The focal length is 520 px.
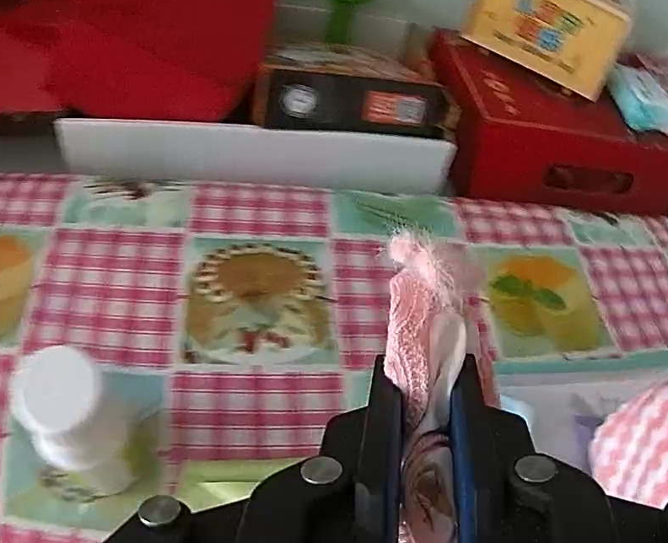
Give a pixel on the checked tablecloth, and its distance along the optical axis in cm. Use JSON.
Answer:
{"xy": [116, 283], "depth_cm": 38.1}

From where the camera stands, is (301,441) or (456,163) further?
(456,163)

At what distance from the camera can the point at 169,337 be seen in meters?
0.363

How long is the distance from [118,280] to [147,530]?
34.4cm

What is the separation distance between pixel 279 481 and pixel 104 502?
0.267 metres

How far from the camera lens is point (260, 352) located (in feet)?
1.202

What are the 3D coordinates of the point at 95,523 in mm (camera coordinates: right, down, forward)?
(-154, 156, 272)

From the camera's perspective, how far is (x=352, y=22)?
681 mm

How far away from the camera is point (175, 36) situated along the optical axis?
17.09 inches

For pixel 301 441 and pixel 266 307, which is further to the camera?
pixel 266 307

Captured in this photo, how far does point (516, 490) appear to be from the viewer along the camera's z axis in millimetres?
75

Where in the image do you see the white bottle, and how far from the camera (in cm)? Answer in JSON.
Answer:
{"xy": [70, 418], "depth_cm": 21.8}

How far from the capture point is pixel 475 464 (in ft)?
0.268

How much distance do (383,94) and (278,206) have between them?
0.484 feet

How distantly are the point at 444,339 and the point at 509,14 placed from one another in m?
0.607

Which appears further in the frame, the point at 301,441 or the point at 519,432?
the point at 301,441

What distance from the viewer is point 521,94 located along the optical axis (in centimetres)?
58.1

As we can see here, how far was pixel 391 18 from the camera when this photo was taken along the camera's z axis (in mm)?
684

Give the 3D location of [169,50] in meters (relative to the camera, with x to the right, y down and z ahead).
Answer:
(-0.155, -0.194, 0.422)
